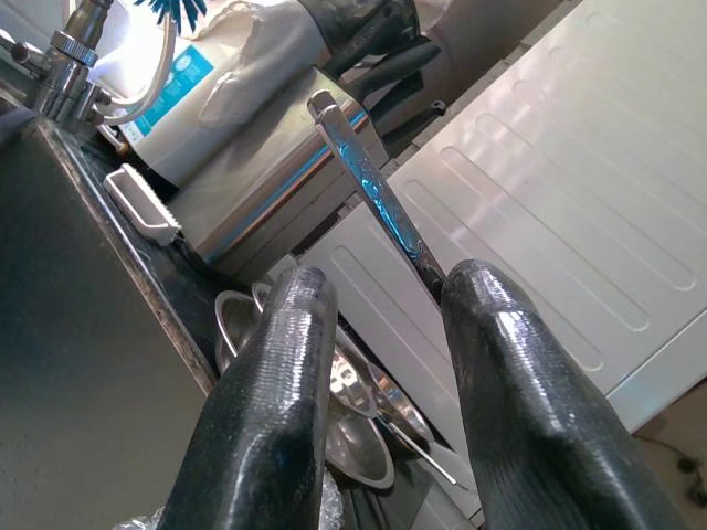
| pixel (x=302, y=285) depth value | 8.7 cm |
| pixel (x=632, y=177) depth | 65.8 cm |
| pixel (x=619, y=436) depth estimate | 5.5 cm |
| point-to-point distance pixel (x=363, y=188)–pixel (x=461, y=212) | 61.1 cm |
